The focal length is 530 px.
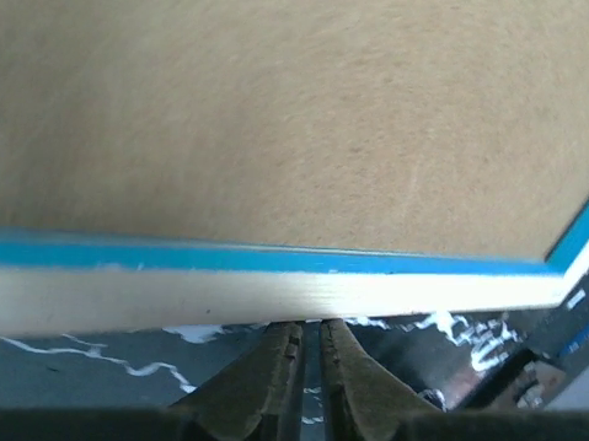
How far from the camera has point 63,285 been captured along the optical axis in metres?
0.11

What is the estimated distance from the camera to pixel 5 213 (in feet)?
0.32

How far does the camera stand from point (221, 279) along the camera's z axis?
13.4 cm

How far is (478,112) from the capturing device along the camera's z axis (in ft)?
0.49

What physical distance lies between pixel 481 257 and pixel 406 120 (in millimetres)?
87

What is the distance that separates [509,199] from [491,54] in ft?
0.21

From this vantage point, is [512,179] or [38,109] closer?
[38,109]

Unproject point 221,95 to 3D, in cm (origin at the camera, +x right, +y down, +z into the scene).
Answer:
(-1.4, -2.5, 10.7)

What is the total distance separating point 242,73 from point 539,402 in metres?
0.32

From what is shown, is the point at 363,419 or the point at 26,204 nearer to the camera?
the point at 363,419

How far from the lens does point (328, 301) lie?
0.16 meters

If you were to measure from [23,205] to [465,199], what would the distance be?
0.422 ft

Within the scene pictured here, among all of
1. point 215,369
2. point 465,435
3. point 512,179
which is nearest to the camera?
point 465,435

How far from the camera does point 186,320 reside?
0.14m

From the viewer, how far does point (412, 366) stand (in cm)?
21.9

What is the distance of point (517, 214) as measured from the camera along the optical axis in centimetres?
19.4

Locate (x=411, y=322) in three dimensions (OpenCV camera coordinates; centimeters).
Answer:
(4.4, 3.9, 19.8)

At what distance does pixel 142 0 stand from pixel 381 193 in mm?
83

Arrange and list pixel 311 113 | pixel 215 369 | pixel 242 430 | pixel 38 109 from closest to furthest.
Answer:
pixel 242 430, pixel 38 109, pixel 311 113, pixel 215 369

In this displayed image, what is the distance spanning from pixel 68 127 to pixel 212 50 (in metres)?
0.03

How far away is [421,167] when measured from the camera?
0.15m

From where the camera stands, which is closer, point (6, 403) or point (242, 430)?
point (242, 430)

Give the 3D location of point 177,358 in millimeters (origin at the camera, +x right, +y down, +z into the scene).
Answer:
(-32, 38, 145)
